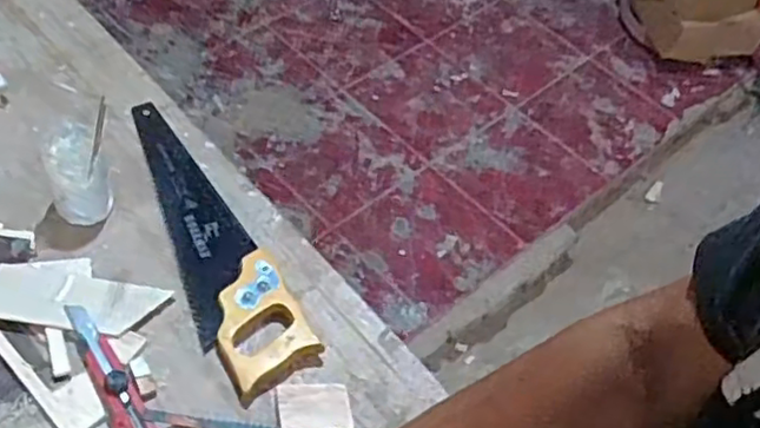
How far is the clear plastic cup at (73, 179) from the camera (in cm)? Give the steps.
Endpoints: (65, 119), (92, 226)
Real span ≈ 11.8 cm
Apparent span = sqrt((92 - 65)^2 + (226 - 119)^2) = 110 px
Focal length ≈ 740 px
Depth = focal length * real span / apparent span = 740 * 11.8 / 110 = 79.4 cm
